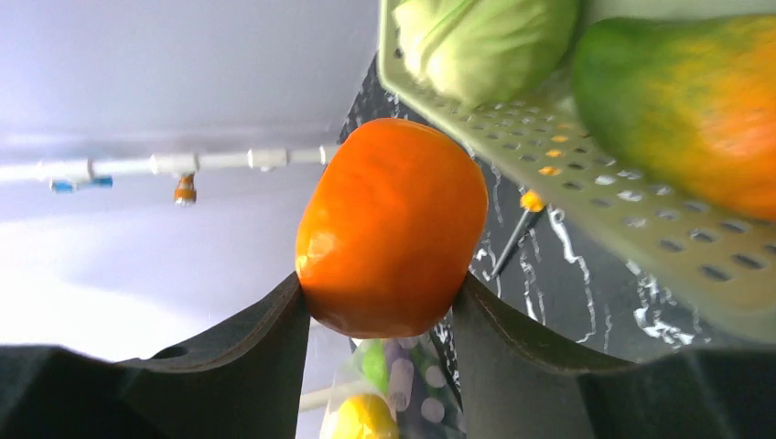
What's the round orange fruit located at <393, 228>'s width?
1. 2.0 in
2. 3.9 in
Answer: 1. 2.0 in
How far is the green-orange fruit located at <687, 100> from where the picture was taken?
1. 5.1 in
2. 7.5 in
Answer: 1. 5.1 in
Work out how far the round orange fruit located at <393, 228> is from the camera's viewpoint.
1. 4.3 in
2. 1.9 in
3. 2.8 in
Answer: 1. 4.3 in
